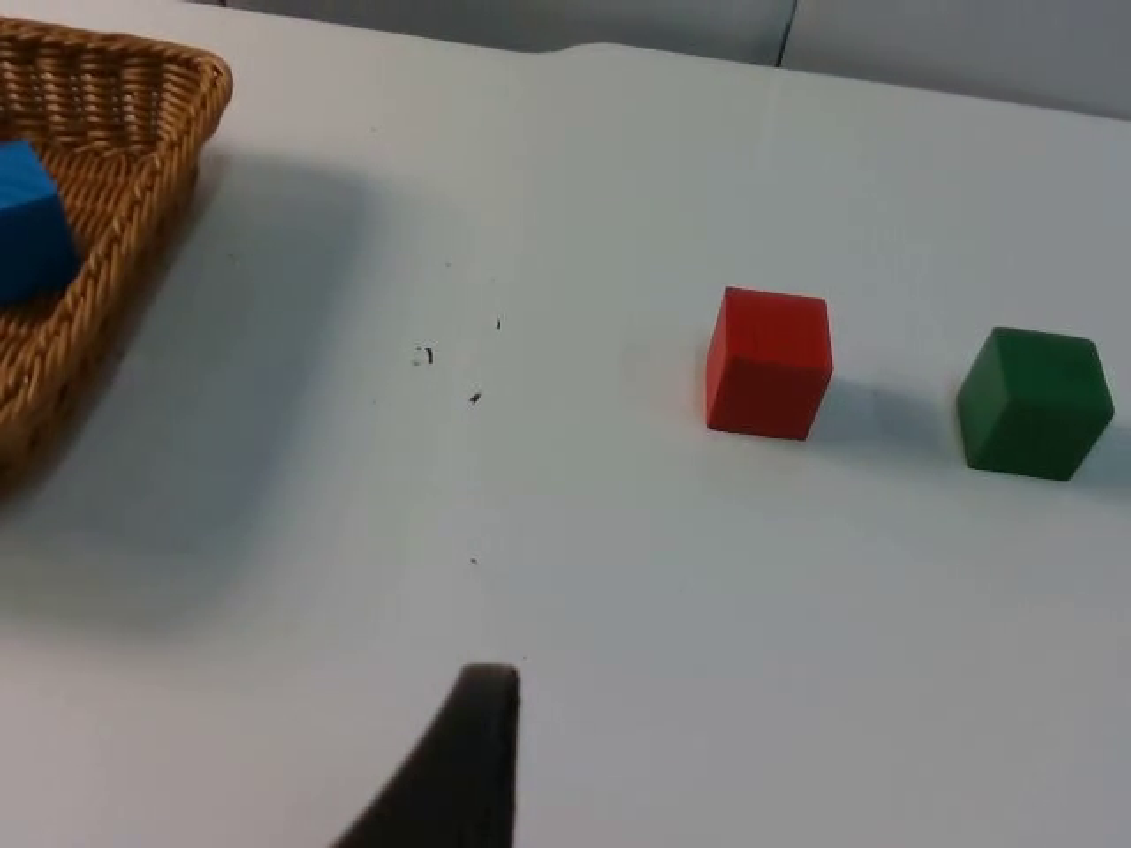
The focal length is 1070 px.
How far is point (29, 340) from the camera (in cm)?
50.5
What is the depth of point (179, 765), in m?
0.392
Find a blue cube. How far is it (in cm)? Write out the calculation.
Location: (41, 260)
Edge pixels: (40, 163), (40, 294)
Size in the image = 294 - 163 = 131 px
Physical size ≈ 6.1 cm
Depth = focal length · physical size / size in the image = 1070 · 6.1 / 131 = 49.8 cm
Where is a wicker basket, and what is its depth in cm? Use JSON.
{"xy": [119, 110], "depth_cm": 59.3}
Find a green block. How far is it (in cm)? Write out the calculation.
Location: (1034, 398)
Edge pixels: (958, 393), (1112, 415)
Size in the image = √((1112 - 958)² + (415 - 393)²) = 156 px
Physical size ≈ 7.5 cm
Depth = focal length · physical size / size in the image = 1070 · 7.5 / 156 = 51.4 cm
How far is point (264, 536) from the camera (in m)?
0.460
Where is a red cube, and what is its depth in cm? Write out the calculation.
Location: (771, 348)
Edge pixels: (761, 436), (778, 293)
Size in the image = √((778 - 761)² + (436 - 293)²) = 144 px
Physical size ≈ 6.8 cm
Depth = focal length · physical size / size in the image = 1070 · 6.8 / 144 = 50.5 cm
